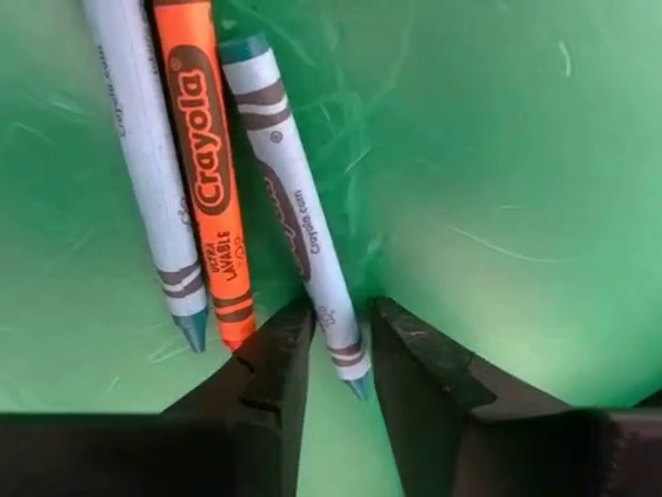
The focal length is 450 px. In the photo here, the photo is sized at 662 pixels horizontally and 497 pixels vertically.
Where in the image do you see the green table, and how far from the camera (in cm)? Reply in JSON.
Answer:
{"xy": [528, 152], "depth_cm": 10.1}

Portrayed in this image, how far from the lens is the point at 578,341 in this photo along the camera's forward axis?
135mm

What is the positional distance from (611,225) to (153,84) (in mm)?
111

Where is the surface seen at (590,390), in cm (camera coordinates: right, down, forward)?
(8.3, 4.5, 14.7)

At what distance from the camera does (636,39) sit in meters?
0.093

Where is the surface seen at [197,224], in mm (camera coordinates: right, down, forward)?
(-27, -5, 90)

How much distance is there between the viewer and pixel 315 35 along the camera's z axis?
3.14 inches

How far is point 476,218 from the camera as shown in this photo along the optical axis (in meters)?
0.107

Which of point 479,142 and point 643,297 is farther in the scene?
point 643,297

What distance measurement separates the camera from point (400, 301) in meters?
0.115

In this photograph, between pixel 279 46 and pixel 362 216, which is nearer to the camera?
pixel 279 46

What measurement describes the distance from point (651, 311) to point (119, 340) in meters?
0.147

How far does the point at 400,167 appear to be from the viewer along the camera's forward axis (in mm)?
96

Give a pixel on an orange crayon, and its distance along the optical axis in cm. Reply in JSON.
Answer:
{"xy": [202, 180], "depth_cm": 8.1}

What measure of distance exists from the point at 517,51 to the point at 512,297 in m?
0.062

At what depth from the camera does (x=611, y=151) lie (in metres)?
0.105

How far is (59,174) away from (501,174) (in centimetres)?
9.2

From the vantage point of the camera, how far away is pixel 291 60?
81mm

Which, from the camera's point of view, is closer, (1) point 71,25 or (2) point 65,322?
(1) point 71,25

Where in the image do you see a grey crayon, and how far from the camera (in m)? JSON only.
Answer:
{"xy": [295, 207], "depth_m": 0.089}
